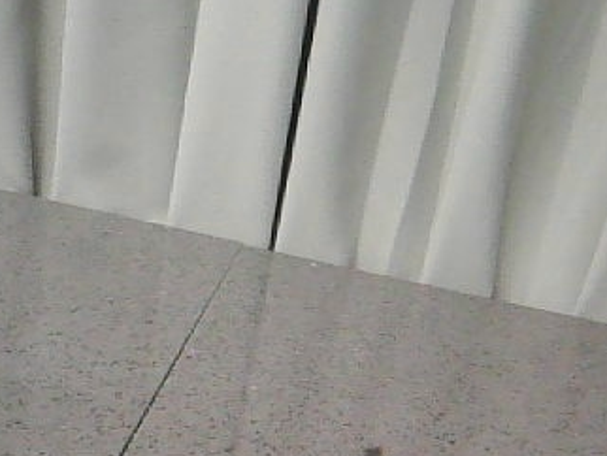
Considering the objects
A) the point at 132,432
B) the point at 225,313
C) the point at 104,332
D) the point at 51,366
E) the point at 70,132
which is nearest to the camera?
the point at 132,432

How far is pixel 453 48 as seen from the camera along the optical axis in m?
0.707

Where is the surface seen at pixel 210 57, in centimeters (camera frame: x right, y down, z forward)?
(-7.1, -13.0, 72.8)

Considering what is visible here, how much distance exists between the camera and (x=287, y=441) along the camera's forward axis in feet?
1.650

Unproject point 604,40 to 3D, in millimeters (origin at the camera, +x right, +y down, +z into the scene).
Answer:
(227, -141, 706)

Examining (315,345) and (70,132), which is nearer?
(315,345)

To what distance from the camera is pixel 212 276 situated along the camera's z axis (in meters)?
0.699

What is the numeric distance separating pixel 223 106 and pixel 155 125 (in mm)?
64

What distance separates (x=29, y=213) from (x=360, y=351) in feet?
0.984

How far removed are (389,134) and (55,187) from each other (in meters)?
0.280

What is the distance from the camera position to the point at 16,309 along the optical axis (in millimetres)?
595

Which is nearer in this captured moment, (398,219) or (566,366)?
(566,366)

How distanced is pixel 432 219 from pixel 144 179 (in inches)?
9.46

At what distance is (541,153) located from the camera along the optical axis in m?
0.733

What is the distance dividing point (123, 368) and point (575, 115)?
40.1cm

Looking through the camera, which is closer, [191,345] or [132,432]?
[132,432]

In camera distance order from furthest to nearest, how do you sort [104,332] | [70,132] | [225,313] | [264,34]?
[70,132] → [264,34] → [225,313] → [104,332]

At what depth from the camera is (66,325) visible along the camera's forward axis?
58.8 cm

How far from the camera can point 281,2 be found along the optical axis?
704 mm

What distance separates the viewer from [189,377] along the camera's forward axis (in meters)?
0.550

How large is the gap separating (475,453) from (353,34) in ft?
1.078

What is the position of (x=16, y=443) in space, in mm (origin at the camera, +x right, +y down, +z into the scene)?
(-142, 107, 461)

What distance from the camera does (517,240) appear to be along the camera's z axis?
0.755 meters
